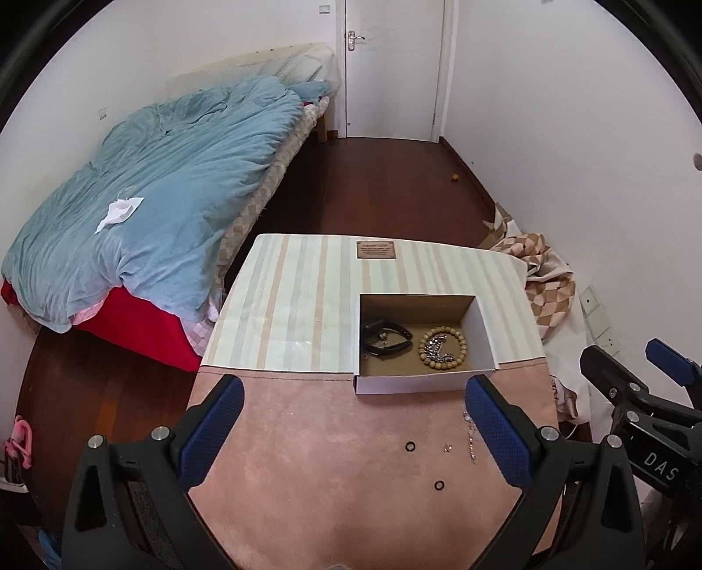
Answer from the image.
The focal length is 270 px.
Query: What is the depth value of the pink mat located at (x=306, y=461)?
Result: 0.291 meters
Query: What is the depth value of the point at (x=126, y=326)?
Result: 0.515 meters
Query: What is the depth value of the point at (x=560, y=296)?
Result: 0.693 meters
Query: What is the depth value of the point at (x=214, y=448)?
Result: 0.075 meters
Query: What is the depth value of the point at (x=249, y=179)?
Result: 0.591 meters
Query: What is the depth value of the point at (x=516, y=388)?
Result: 0.345 meters
